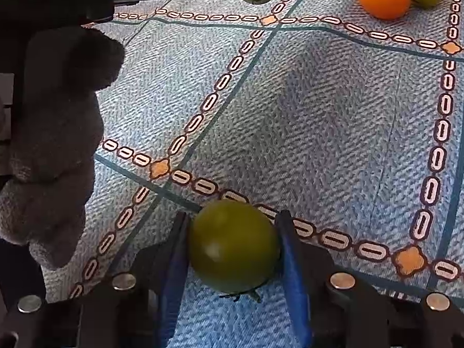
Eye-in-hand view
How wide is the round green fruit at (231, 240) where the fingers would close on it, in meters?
about 0.032 meters

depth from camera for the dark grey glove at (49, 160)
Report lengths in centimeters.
about 8.2 centimeters

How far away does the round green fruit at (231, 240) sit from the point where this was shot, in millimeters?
about 100 millimeters

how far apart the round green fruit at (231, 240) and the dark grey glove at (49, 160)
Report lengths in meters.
about 0.062 meters

